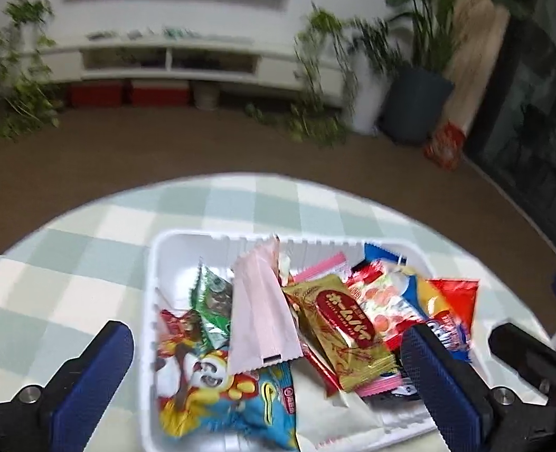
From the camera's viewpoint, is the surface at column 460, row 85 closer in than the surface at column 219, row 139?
no
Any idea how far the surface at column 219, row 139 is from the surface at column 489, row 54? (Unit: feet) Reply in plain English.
The Euclidean distance from the surface at column 219, row 139 to the surface at column 489, row 54 measures 6.8 ft.
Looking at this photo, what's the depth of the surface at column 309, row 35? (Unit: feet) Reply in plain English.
The camera is separated from the surface at column 309, row 35 by 5.2 ft.
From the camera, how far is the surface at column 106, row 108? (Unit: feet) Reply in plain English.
The z-distance from the camera to the surface at column 106, row 108 is 5.4 ft.
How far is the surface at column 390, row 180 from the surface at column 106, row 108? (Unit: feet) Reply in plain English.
The Euclidean distance from the surface at column 390, row 180 to the surface at column 106, row 108 measures 5.4 ft.
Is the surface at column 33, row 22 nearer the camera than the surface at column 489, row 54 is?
yes
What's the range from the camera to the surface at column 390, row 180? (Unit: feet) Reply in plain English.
Relative to the camera, the surface at column 390, row 180 sits at a depth of 5.4 ft.
